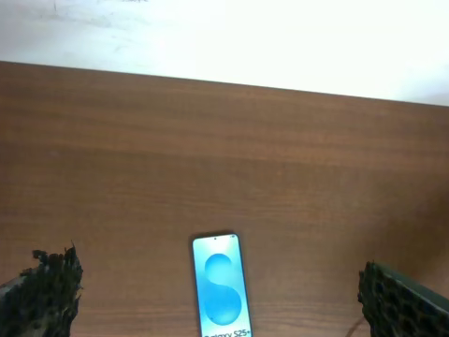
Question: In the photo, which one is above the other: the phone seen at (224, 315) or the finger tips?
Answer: In the photo, the finger tips are above the phone seen at (224, 315).

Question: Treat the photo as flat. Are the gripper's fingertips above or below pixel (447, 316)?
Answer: The gripper's fingertips appear above pixel (447, 316) in the photo.

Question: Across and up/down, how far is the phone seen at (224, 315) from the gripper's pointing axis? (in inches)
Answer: The gripper should go 0.1in to the left and 12.5in down.

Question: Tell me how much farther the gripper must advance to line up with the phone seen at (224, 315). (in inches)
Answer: The phone seen at (224, 315): 9.3in.

